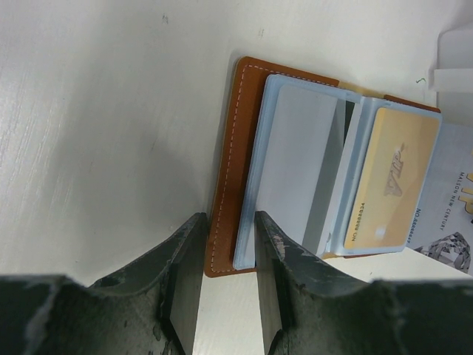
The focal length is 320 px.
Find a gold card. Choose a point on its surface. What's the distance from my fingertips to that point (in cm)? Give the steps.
Where the fingertips would meet: at (227, 218), depth ≈ 14.9 cm
Gold card: at (403, 137), depth ≈ 18.0 cm
Forward = object depth - fingertip depth = 18.0 - 14.9 = 3.1 cm
Right of the fingertips ≈ 9.9 cm
Down from the fingertips ≈ -4.2 cm
Total distance = √(forward² + right² + down²) = √(3.1² + 9.9² + (-4.2)²) = 11.2 cm
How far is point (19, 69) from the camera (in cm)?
10.0
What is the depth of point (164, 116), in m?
0.124
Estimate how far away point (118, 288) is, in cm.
6.7
